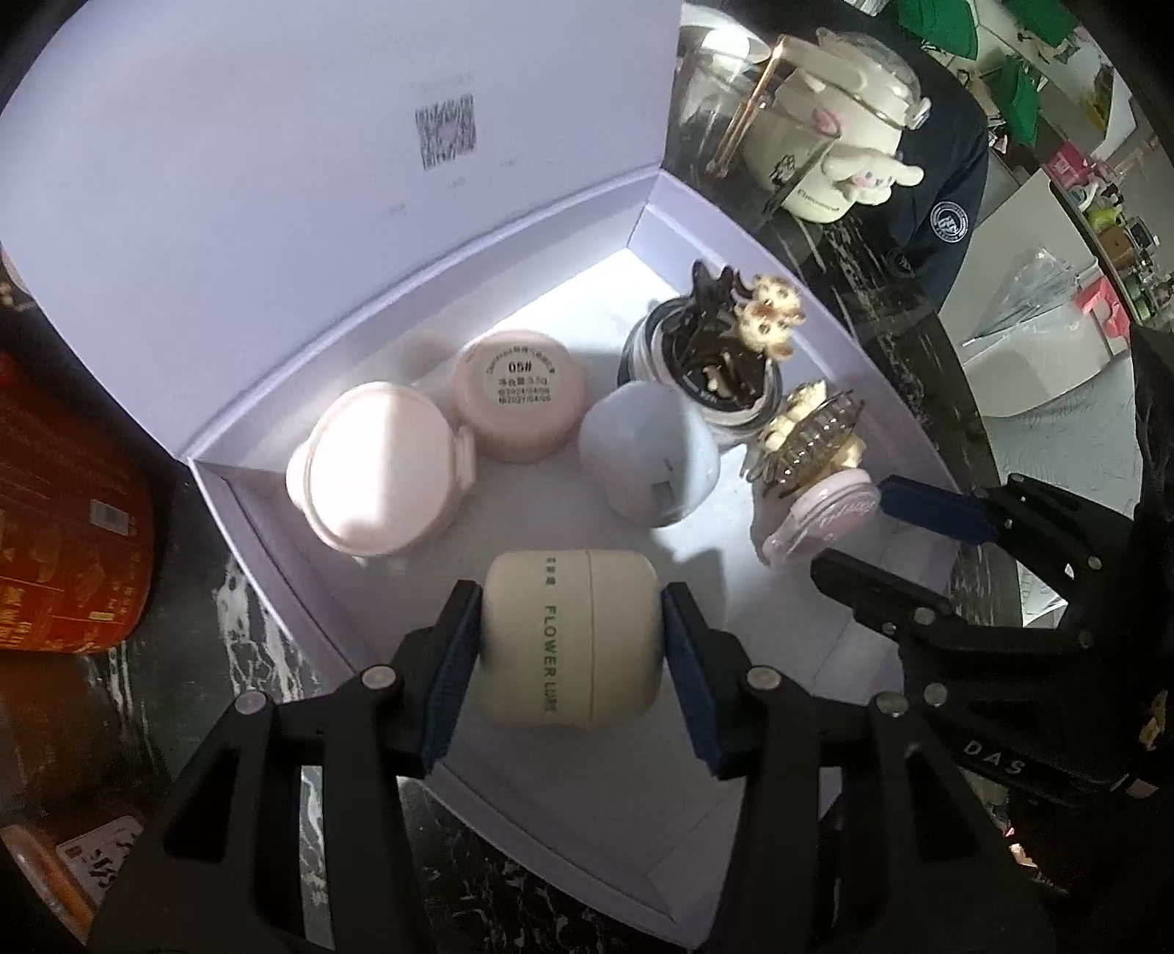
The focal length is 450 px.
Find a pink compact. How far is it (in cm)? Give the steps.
Position in the image: (519, 389)
Opposite edges: (466, 425), (576, 362)
Size in the image = sqrt((576 - 466)^2 + (425 - 362)^2) = 127 px
True size: about 4.5 cm
Depth = focal length * true size / size in the image = 450 * 4.5 / 127 = 15.9 cm
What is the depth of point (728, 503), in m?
0.178
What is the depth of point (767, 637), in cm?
16.5
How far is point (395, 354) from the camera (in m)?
0.140
